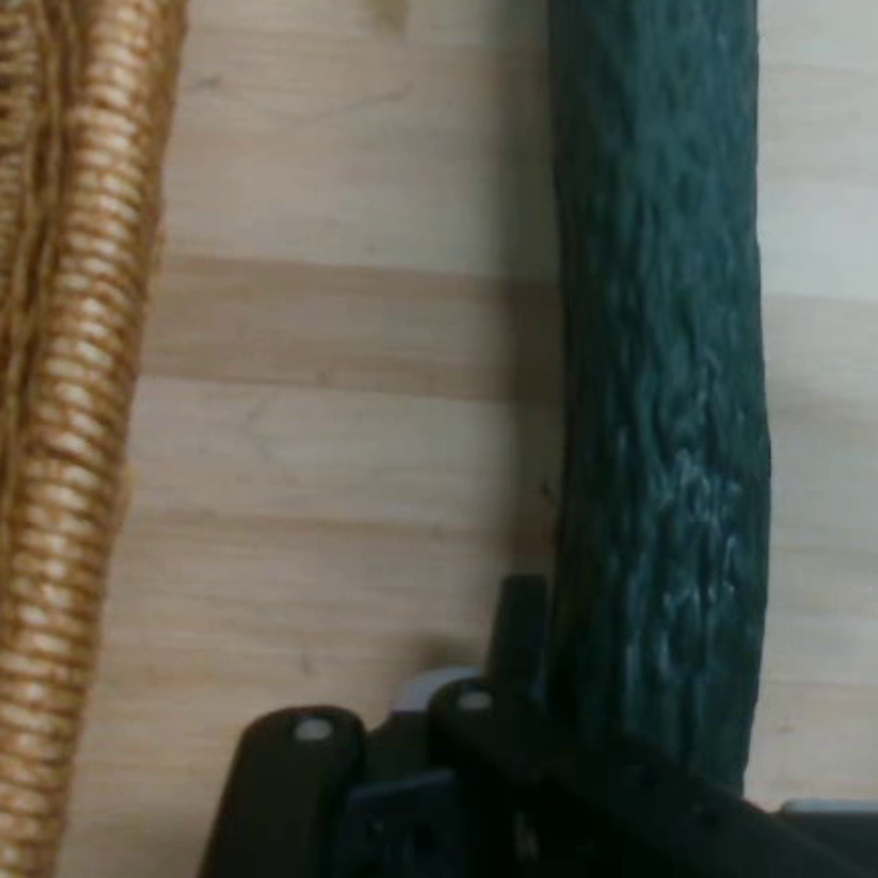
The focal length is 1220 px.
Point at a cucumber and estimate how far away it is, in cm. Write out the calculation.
Location: (660, 373)
Edges: (565, 347), (761, 347)
Size in pixels = 761 - 565 = 196 px
Physical size ~ 2.8 cm
Distance from the camera = focal length * physical size / size in pixels = 1220 * 2.8 / 196 = 17.4 cm
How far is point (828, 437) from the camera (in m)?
0.229
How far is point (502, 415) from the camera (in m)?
0.227
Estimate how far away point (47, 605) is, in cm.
14.0
